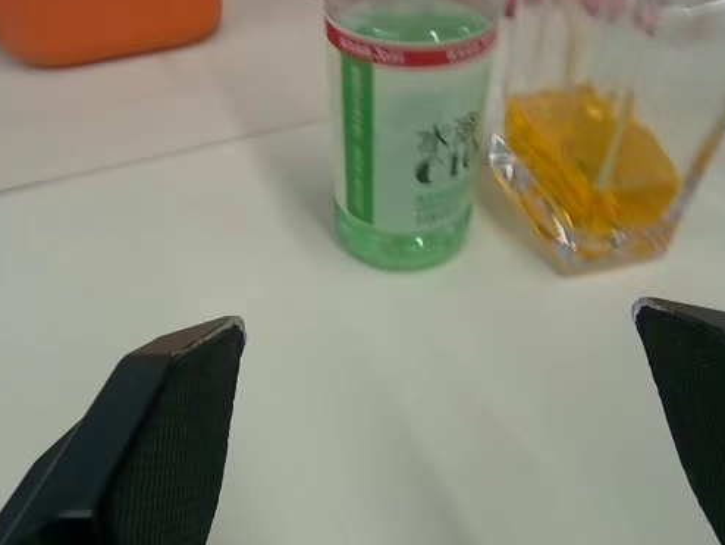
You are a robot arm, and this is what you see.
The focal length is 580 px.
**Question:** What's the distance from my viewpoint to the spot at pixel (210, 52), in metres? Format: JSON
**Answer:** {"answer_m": 0.403}

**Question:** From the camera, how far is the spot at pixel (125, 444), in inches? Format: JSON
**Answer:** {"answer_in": 2.4}

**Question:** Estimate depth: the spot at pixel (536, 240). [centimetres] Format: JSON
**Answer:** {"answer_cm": 26.2}

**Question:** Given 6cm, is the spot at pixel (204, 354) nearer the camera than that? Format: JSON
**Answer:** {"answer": false}

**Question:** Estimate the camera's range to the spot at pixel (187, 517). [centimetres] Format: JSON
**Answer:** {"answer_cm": 7.4}

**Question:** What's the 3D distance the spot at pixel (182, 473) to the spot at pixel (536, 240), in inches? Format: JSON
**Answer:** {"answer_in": 8.6}

